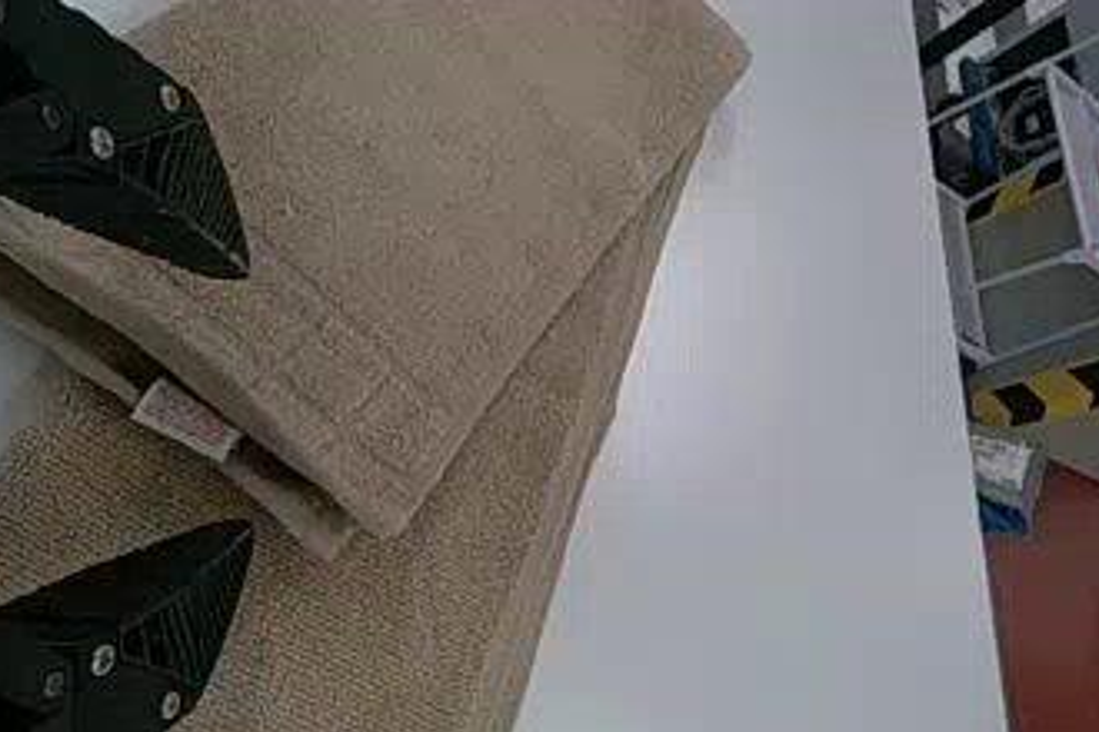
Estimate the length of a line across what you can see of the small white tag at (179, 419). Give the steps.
True size ≈ 2.8 cm
Opposite edges: (143, 394), (228, 454)
Apparent size = √((228 - 143)² + (454 - 394)²) = 104 px
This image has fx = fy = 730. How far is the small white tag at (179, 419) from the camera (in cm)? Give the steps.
Distance = focal length · true size / apparent size = 730 · 2.8 / 104 = 19.7 cm
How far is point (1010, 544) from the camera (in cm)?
194.1
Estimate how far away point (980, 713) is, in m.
0.368
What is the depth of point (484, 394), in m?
0.257
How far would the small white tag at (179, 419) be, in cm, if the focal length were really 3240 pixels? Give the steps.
Distance = focal length · true size / apparent size = 3240 · 2.8 / 104 = 87.2 cm
